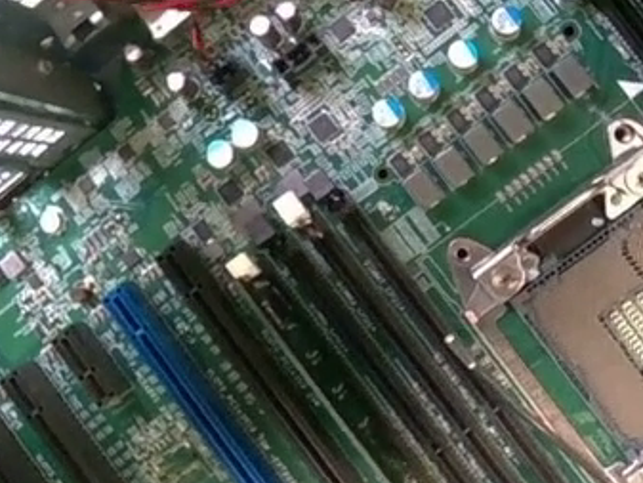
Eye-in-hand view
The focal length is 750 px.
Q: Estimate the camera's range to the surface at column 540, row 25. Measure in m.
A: 0.211 m
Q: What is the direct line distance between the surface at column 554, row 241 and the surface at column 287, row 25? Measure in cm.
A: 9.8 cm
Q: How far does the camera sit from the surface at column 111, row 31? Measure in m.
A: 0.219 m
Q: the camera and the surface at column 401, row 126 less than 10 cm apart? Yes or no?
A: No
